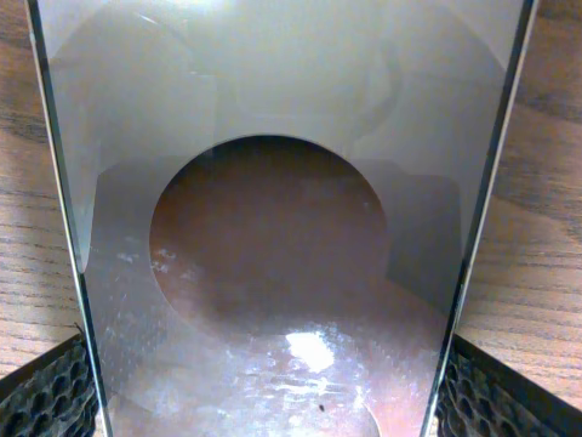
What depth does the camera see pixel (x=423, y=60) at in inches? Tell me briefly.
It's about 2.7 in away.
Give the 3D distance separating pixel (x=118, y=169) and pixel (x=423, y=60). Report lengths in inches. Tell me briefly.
roughly 2.3 in
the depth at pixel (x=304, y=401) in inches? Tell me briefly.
That's 3.7 in.
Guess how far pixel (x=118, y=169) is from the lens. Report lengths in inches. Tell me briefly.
2.8 in.
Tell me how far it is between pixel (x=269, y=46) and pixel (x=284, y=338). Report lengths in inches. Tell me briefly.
About 2.4 in, straight-line.
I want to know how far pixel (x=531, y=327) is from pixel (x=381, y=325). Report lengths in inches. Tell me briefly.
Looks like 1.5 in.
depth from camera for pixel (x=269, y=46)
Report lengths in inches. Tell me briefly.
Depth: 2.6 in.
